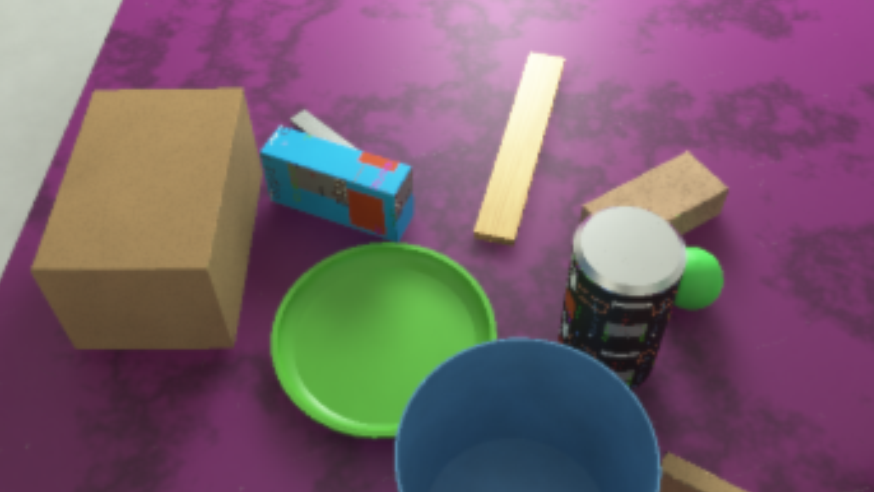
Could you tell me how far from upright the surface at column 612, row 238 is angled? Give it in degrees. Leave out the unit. 90
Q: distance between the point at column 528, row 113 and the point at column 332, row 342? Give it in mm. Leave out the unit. 264
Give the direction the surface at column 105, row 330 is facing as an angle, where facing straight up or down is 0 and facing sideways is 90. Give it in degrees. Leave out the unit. 90
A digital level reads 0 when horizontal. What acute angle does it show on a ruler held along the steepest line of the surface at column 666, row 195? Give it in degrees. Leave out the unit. 0
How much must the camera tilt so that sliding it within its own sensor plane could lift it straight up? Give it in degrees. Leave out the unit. 53
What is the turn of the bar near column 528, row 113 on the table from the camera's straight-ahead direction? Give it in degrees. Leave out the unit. 16
